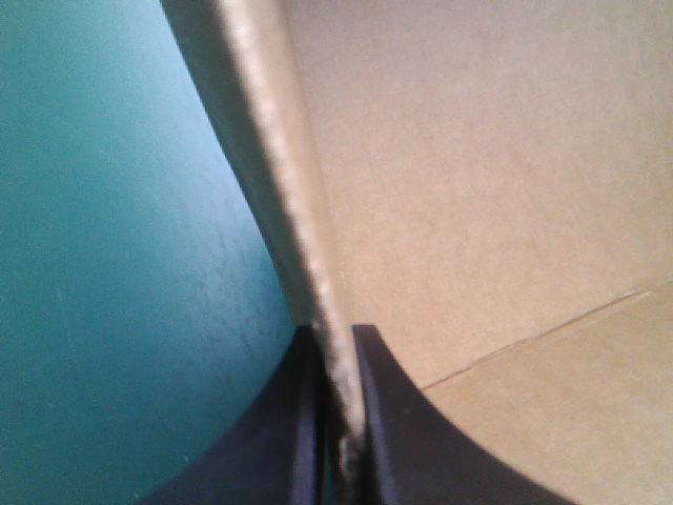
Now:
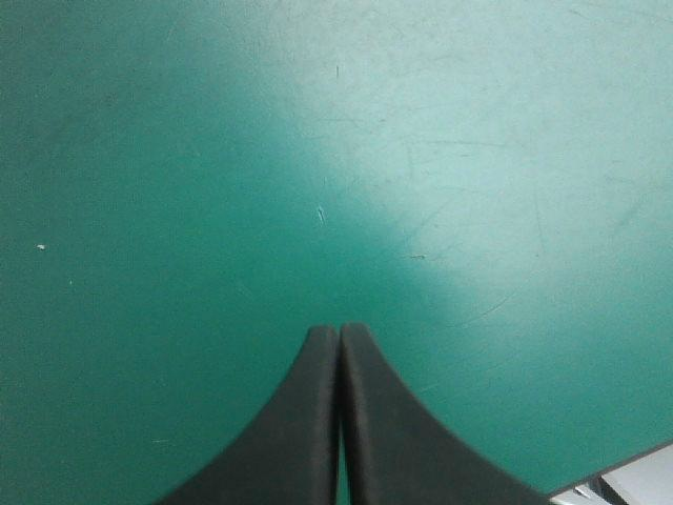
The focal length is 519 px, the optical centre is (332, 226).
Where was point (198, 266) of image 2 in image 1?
out of view
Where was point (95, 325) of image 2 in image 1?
out of view
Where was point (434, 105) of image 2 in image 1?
out of view
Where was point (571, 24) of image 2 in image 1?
out of view
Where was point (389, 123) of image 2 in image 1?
out of view
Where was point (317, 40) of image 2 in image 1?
out of view
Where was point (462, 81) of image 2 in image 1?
out of view
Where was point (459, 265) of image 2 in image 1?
out of view
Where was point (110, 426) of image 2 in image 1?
out of view
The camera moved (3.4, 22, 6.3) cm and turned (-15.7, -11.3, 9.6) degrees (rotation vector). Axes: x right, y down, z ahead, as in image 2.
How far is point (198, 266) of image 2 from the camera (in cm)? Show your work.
Same point in image 1: out of view, so can't triangulate
Depth ≈ 26.1 cm
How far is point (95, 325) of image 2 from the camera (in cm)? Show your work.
Same point in image 1: out of view, so can't triangulate
Depth ≈ 26.7 cm
